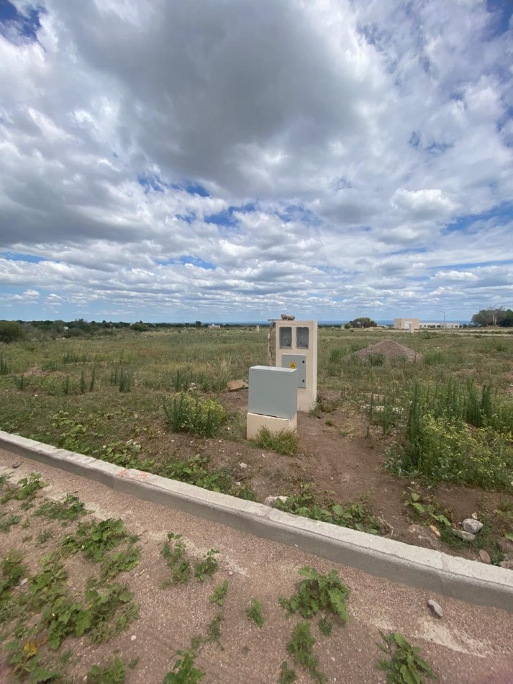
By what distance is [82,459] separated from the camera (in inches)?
141

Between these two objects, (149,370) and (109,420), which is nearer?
(109,420)

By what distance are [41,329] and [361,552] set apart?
46.2 m

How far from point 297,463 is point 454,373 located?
881cm

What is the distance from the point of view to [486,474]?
3.19 m

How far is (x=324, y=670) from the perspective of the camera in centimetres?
156

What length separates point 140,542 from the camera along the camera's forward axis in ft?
7.92

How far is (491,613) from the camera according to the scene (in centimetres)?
187

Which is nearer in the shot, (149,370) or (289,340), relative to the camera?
(289,340)

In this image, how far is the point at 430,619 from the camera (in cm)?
182

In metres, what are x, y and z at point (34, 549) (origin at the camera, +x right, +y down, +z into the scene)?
(-1.68, 1.57, 2.36)

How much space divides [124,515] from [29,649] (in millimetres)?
1133

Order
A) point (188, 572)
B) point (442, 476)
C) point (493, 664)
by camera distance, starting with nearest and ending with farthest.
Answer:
point (493, 664) < point (188, 572) < point (442, 476)

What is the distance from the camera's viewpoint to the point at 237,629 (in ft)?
5.76

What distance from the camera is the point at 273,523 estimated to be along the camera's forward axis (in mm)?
2436

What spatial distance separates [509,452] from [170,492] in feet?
12.7

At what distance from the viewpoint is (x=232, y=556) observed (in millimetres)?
2266

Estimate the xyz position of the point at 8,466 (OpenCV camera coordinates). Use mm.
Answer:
(-2970, 1490, 3746)

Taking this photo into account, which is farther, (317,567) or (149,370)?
(149,370)

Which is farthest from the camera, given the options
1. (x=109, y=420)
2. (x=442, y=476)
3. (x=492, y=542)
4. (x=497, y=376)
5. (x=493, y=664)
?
(x=497, y=376)

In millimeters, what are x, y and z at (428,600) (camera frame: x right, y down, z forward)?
(1068, 1602, 1938)

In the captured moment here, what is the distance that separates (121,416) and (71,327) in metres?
46.2

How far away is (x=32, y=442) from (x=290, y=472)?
3.36m
